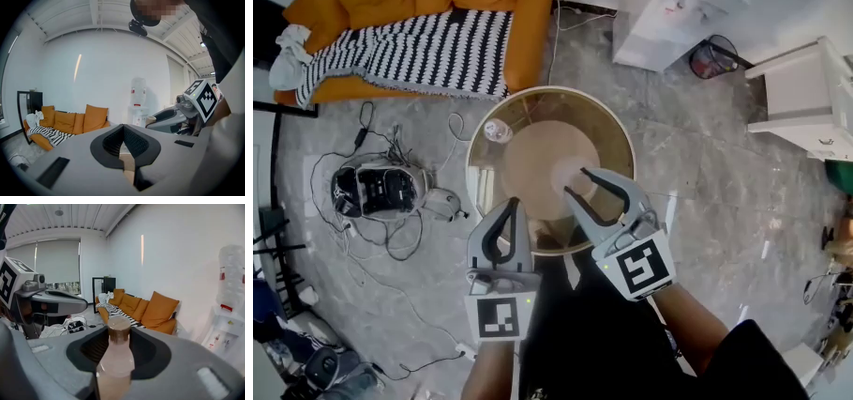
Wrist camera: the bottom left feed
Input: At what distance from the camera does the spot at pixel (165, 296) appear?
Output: 94.4 cm.
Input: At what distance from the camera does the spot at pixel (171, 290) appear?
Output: 85.3 cm.
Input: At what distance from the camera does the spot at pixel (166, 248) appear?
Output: 72.6 cm.
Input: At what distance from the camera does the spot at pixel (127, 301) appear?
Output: 142.3 cm.
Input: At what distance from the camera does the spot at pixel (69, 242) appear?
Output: 161.9 cm.
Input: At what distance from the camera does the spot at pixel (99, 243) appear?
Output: 206.5 cm.
